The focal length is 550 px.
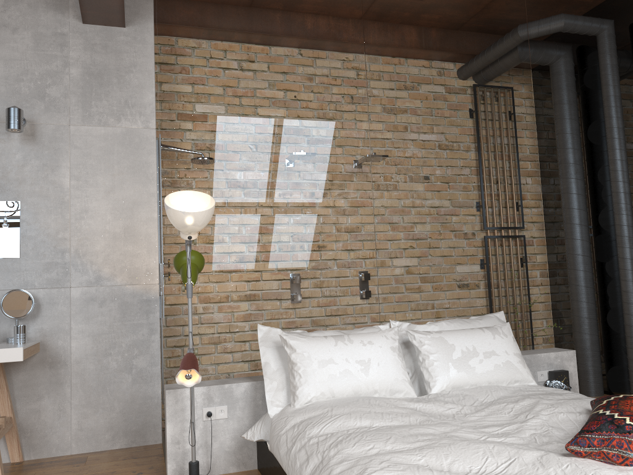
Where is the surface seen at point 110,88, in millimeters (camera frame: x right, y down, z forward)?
(-1480, -1072, 3936)

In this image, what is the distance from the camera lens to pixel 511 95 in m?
4.22

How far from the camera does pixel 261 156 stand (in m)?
3.57

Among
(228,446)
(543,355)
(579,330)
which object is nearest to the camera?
(228,446)

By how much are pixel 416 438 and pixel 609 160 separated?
128 inches

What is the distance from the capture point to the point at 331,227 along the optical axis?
3664mm

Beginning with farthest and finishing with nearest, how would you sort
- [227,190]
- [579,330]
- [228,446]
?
[579,330], [227,190], [228,446]

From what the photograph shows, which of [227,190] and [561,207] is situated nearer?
[227,190]

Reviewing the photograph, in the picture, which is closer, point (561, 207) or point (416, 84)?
point (416, 84)

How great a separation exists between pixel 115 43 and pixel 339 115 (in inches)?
67.9

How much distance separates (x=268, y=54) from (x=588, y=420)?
2.83m

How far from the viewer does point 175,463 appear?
303 cm

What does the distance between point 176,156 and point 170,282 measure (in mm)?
777

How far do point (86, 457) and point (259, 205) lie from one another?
1.98 m

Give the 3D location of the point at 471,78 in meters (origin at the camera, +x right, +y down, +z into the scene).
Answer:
(1.17, -1.20, 4.12)

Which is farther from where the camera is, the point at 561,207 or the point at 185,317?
the point at 561,207

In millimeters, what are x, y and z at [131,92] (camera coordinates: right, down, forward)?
(-1343, -1052, 3978)

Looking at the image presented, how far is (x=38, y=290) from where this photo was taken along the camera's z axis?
3666 millimetres

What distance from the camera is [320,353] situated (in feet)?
9.74

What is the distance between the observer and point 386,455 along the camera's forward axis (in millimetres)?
2012

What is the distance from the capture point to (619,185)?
4321 millimetres

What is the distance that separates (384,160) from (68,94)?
7.43 ft

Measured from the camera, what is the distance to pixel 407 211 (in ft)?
12.6
